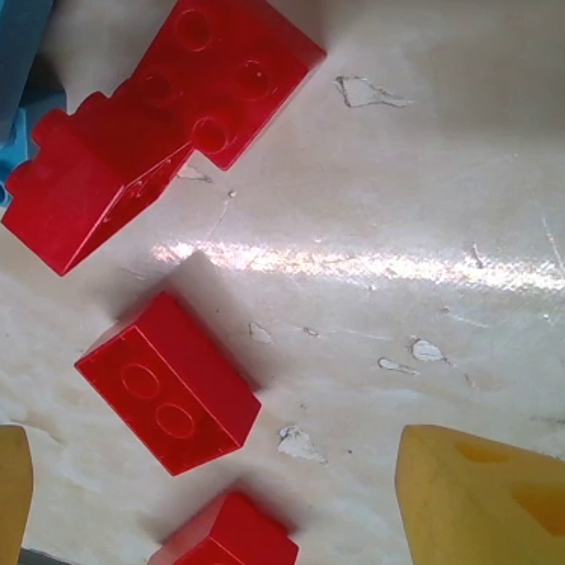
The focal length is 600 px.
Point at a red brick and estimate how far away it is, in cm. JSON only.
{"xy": [168, 382], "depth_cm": 17.2}
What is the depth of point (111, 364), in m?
0.18
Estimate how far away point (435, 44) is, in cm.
12.9
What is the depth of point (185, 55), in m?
0.13
